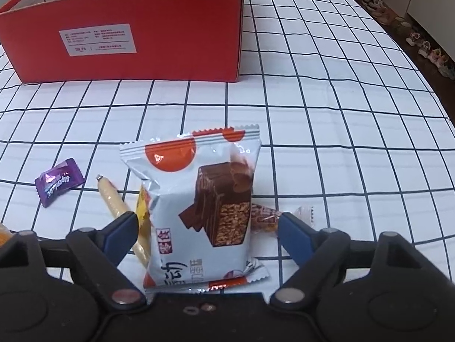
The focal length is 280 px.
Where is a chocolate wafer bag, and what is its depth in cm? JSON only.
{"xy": [197, 177], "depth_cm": 13.9}
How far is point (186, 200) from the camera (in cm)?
13.3
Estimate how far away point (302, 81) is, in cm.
27.3
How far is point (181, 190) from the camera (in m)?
0.134
